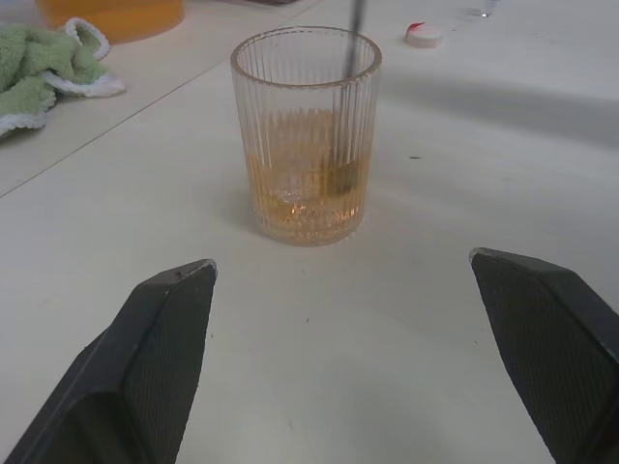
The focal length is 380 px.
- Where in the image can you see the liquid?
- [340, 176]
